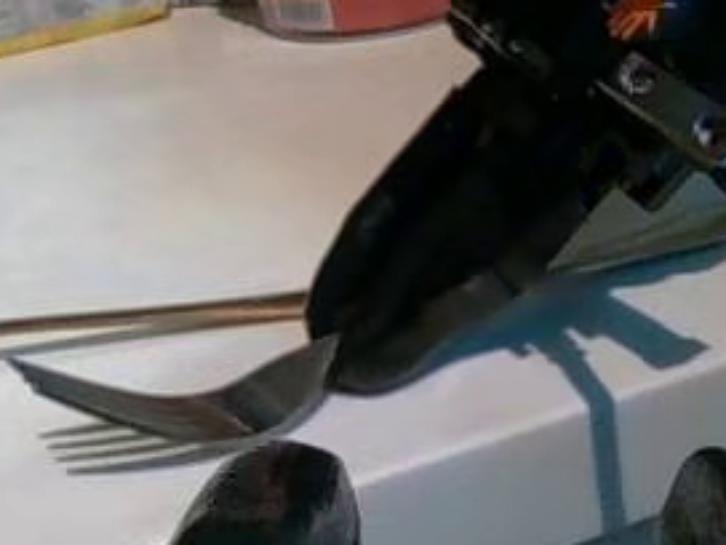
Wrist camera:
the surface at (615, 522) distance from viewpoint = 9.0 inches.
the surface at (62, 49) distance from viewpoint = 22.2 inches.
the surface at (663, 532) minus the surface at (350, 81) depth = -13.7 inches.
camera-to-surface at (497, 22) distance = 8.2 inches.
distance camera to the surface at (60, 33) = 22.5 inches.
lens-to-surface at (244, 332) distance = 10.3 inches.
